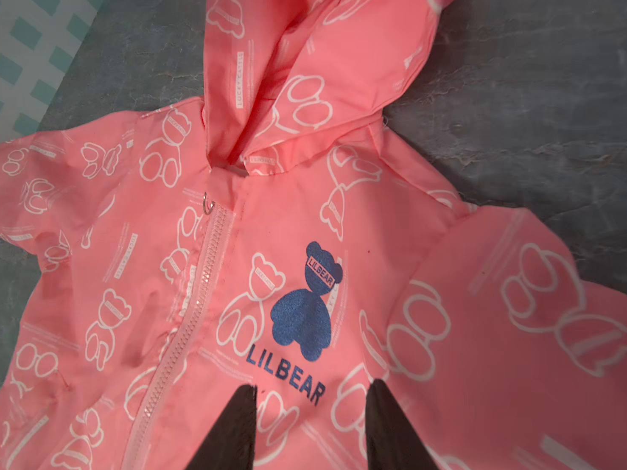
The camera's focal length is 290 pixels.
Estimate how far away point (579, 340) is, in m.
0.13
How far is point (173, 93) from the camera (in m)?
0.33
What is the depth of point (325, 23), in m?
0.19
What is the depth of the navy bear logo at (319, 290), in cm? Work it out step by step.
Physical size ≈ 6.1 cm
Opposite edges: (290, 344), (336, 262)
Apparent size = √((336 - 290)² + (344 - 262)²) = 94 px
Depth = focal length · physical size / apparent size = 290 · 6.1 / 94 = 18.8 cm
